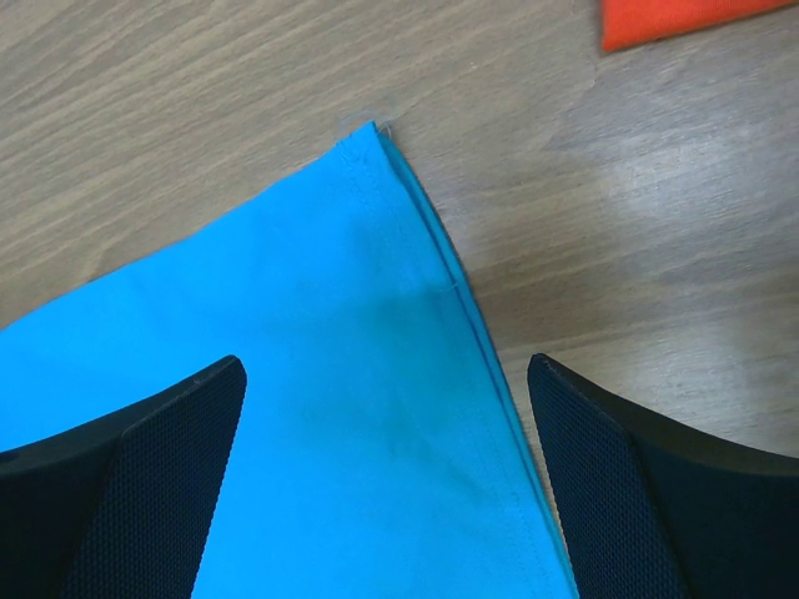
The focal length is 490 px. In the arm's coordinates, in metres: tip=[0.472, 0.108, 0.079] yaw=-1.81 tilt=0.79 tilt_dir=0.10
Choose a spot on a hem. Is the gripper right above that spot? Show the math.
Hem: pixel (481, 374)
Where the gripper would land: (435, 329)
Gap right in the picture ~ 0.019 m
Gap up in the picture ~ -0.018 m
Picture right, in the arm's axes = (cos(yaw), sin(yaw)) = (cos(-1.81), sin(-1.81)) = (-0.237, -0.972)
Picture up, in the arm's axes = (-sin(yaw), cos(yaw)) = (0.972, -0.237)
Move = gap right * picture right + gap up * picture up = 0.019 * (-0.237, -0.972) + (-0.018) * (0.972, -0.237) = (-0.022, -0.014) m
Goal = tip + move = (0.472, 0.108) + (-0.022, -0.014) = (0.450, 0.094) m
Length of the move = sqrt((-0.022)**2 + (-0.014)**2) = 0.026 m
Lined up (within 0.02 m)? 0.026 >= 0.02, so no
